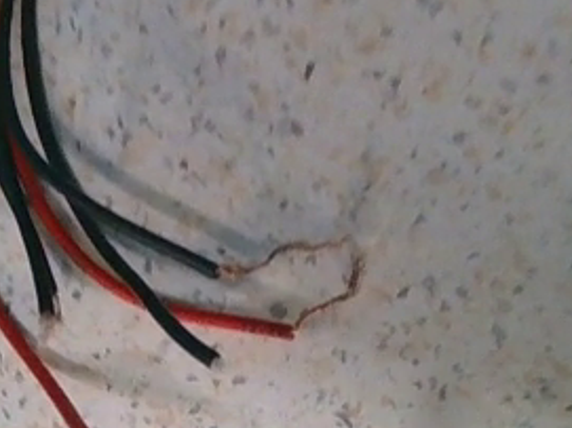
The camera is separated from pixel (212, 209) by 17.1 cm.
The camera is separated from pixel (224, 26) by 17.4 cm.
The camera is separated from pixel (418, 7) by 16.0 cm.
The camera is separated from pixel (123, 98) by 18.1 cm.
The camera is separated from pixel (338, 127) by 16.3 cm.
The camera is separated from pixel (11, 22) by 19.1 cm.
